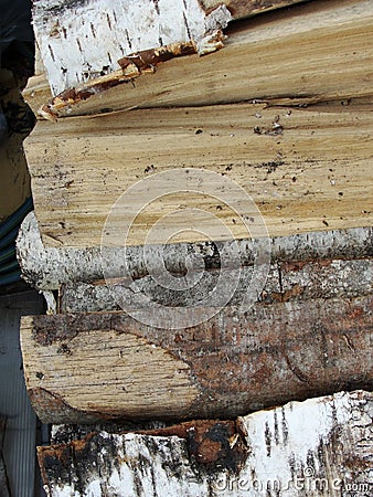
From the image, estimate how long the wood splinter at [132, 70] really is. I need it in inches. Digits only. 5.9
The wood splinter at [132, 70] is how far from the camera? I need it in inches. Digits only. 27.4
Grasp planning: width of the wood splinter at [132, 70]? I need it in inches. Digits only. 0.6
